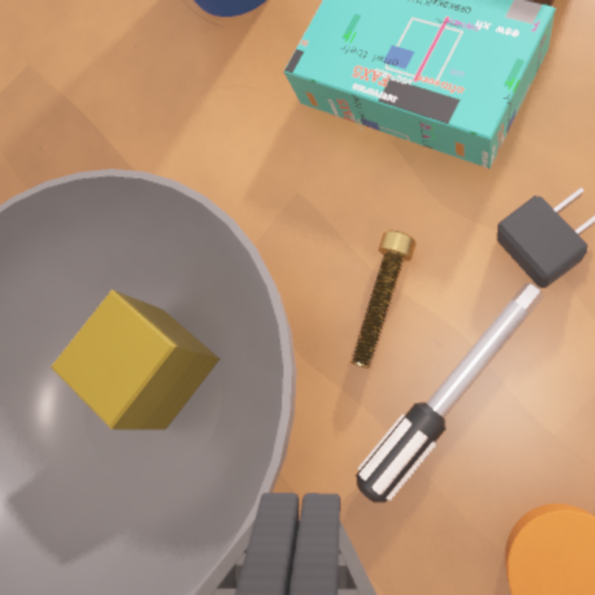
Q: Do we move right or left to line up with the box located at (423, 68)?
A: right
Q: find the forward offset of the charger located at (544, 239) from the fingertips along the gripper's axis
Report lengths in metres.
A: approximately 0.111 metres
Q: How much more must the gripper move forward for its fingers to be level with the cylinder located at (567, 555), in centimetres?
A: approximately 5.3 centimetres
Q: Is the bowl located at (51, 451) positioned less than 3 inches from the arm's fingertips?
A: no
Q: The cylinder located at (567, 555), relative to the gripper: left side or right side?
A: right
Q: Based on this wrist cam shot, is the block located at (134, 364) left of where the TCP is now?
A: yes
